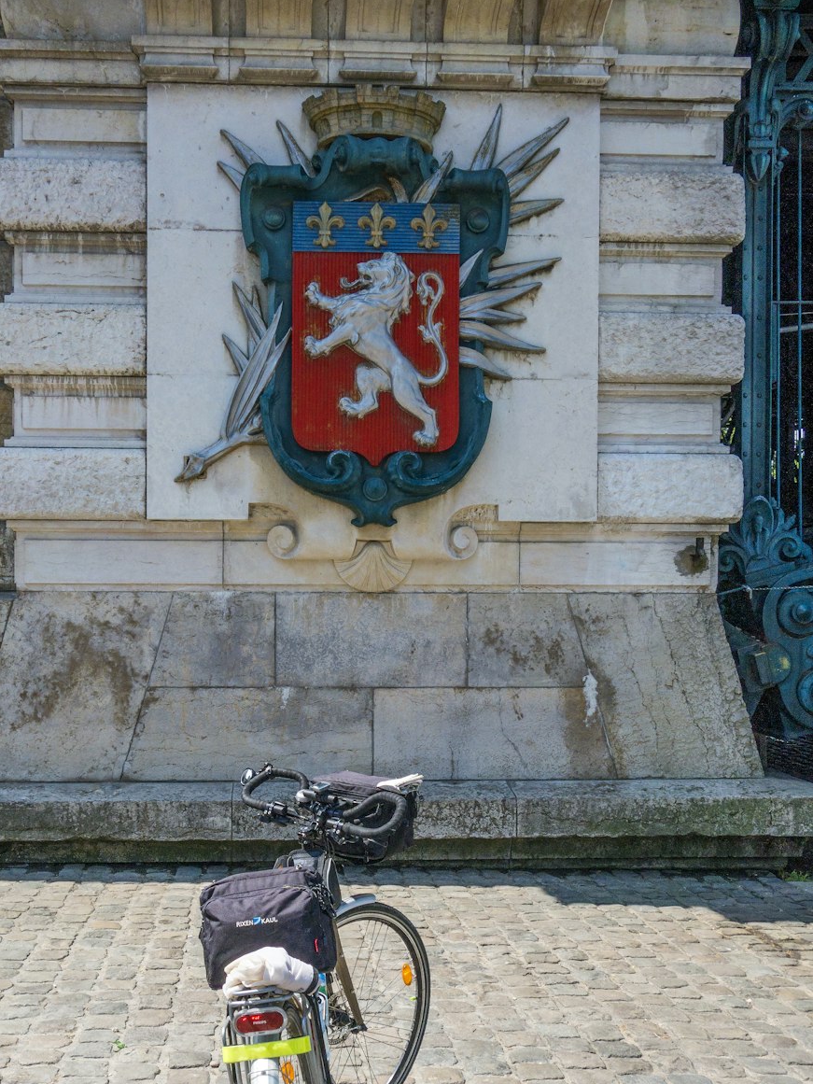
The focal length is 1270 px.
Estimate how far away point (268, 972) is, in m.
2.527
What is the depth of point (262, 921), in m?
2.637
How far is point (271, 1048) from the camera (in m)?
2.486
